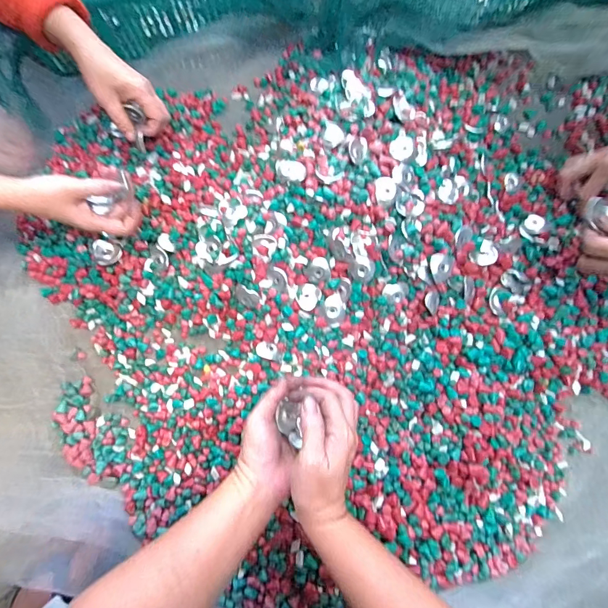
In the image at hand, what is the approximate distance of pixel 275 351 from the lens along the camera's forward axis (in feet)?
1.682

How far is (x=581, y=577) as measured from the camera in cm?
44.9

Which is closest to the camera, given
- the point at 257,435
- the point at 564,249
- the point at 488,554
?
the point at 257,435

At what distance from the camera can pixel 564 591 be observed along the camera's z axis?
17.60 inches

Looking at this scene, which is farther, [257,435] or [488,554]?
[488,554]

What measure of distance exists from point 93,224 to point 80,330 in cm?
16.3

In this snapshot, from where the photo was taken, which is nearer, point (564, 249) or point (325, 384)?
point (325, 384)

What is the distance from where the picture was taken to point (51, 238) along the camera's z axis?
540 mm

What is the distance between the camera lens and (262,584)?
43.6cm

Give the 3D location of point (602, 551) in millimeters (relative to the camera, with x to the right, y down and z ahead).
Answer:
(371, 307, 458)

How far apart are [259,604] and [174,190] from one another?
21.65 inches

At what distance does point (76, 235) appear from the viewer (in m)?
0.529

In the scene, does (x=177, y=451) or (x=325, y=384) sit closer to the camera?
(x=325, y=384)

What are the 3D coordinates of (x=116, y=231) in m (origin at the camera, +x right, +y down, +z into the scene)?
(-0.235, -0.091, 0.463)

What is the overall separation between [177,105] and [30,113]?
0.690ft

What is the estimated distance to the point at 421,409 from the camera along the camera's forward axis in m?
0.489

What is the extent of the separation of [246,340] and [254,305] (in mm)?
52

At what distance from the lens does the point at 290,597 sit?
0.432m

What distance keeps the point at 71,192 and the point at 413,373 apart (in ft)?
1.561

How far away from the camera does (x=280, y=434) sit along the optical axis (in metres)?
0.393

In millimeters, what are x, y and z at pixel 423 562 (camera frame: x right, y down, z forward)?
(145, 311, 445)

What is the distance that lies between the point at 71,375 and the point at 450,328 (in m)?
0.528

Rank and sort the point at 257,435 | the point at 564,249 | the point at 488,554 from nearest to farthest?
the point at 257,435 < the point at 488,554 < the point at 564,249
